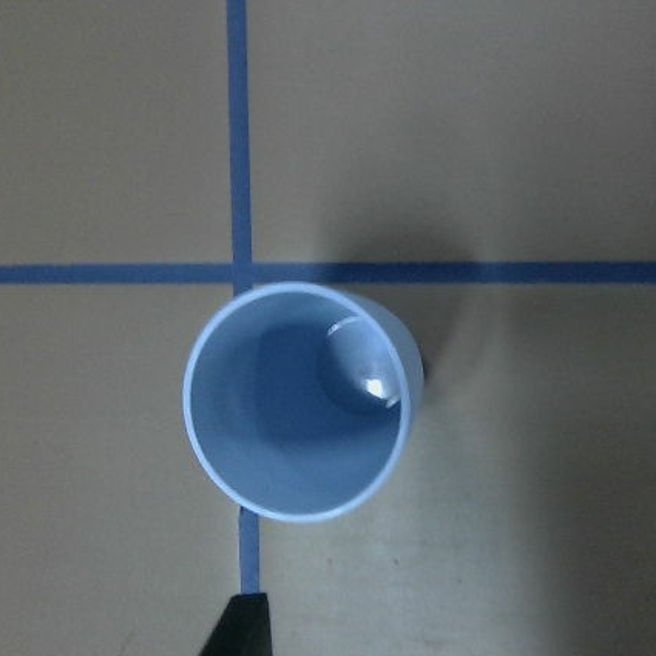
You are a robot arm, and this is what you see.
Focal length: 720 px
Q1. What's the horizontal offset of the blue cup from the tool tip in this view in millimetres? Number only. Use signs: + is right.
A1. -71

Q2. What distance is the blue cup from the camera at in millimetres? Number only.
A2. 335

